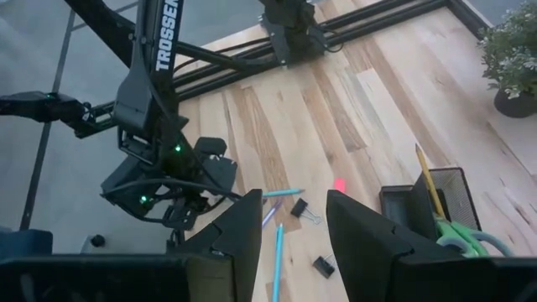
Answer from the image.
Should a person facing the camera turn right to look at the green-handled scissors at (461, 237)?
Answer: no
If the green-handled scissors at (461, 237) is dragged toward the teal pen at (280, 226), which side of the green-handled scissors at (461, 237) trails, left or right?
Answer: right
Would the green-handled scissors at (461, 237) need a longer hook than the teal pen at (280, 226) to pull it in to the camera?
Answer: no
